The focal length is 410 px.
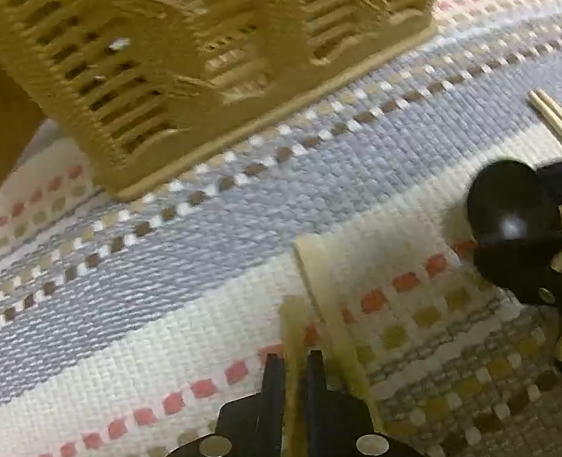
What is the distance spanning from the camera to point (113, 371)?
0.138 m

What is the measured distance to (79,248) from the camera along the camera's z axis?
0.543 ft

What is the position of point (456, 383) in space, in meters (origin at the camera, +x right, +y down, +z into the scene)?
(0.057, 0.049, 0.117)

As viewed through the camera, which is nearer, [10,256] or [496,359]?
[496,359]

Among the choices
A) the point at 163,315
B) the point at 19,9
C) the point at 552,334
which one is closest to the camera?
the point at 19,9

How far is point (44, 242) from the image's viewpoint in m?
0.171

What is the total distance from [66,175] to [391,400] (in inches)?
7.04

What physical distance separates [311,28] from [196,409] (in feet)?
0.476

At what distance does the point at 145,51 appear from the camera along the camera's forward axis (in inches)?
4.78

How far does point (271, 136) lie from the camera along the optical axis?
17.3cm

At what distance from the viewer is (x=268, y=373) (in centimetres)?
10.9

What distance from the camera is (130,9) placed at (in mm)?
106

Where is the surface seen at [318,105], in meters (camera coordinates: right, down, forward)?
(0.016, -0.055, 0.177)

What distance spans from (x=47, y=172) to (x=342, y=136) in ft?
0.494

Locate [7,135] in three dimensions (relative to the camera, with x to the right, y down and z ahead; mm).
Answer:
(-264, -95, 326)

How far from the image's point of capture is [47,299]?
0.158 meters

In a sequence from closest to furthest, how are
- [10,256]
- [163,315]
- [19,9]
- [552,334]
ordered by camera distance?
[19,9], [552,334], [163,315], [10,256]

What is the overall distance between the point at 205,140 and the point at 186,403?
10.3cm

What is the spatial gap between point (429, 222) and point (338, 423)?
85 mm

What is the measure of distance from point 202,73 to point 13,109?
0.280m

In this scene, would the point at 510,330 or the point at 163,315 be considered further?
the point at 163,315

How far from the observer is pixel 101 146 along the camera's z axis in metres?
0.145

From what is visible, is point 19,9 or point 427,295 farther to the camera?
point 427,295
